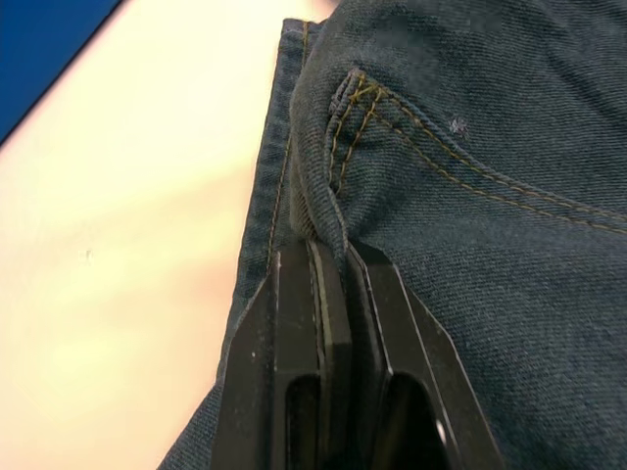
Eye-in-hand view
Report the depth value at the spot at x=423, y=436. 2.1 inches
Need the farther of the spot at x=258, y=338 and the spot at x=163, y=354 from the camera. The spot at x=163, y=354
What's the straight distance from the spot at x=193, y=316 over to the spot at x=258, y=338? 2.4 inches
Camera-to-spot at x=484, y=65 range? 4.2 inches
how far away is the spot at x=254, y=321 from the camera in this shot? 2.5 inches
